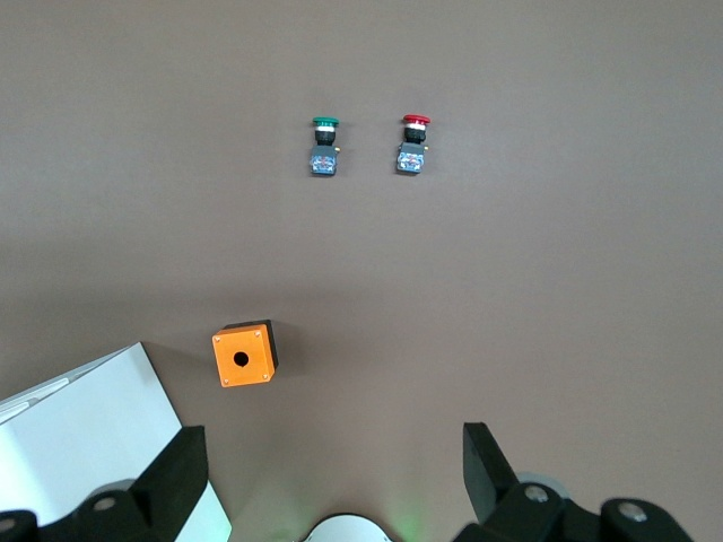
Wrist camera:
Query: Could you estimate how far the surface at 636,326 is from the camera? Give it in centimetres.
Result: 67.5 centimetres
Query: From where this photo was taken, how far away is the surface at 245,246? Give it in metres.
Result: 0.667 metres
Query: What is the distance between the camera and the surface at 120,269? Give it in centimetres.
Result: 67.6 centimetres
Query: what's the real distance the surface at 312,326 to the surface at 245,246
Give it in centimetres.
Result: 16.0 centimetres
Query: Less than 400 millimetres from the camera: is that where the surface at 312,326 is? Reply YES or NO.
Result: NO
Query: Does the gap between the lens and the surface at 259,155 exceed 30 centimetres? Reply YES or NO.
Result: YES
